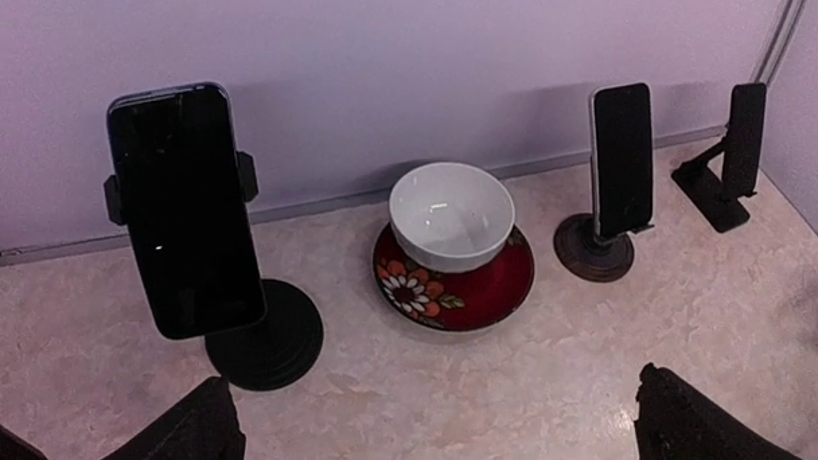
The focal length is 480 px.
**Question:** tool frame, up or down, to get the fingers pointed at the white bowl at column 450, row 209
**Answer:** down

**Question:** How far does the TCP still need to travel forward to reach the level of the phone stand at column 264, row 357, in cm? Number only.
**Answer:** 21

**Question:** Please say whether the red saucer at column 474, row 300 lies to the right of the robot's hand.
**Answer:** Yes.

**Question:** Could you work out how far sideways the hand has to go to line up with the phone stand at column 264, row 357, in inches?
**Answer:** left 6

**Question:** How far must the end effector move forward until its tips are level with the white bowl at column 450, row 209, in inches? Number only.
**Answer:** 14

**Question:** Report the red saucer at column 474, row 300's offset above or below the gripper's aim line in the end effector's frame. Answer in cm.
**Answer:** down 22

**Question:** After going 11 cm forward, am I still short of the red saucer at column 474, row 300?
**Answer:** Yes.

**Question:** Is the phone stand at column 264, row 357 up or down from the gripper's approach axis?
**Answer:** down

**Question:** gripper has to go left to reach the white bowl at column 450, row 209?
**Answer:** No.

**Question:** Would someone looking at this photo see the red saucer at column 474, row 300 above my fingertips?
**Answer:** Yes.

